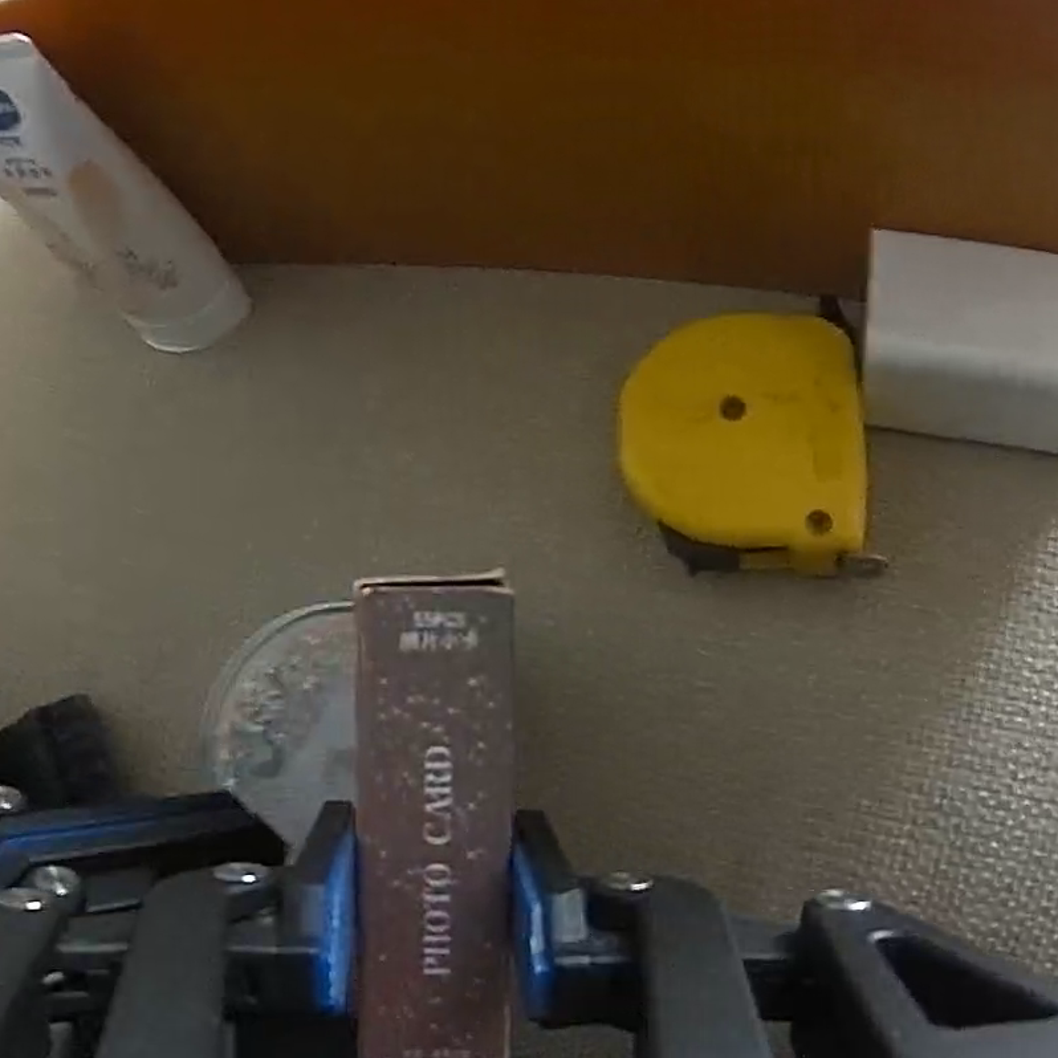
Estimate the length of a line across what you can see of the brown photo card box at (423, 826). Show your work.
Real size: about 1.9 cm
Opposite edges: (353, 826), (513, 826)
Size in the image = 513 - 353 = 160 px
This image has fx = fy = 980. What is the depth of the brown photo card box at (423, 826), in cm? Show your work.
Distance from the camera = focal length * real size / size in the image = 980 * 1.9 / 160 = 11.6 cm
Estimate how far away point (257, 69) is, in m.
0.174
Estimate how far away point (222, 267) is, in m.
0.250
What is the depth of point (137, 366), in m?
0.276
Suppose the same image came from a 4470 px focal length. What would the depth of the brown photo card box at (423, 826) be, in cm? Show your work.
Distance from the camera = focal length * real size / size in the image = 4470 * 1.9 / 160 = 53.1 cm
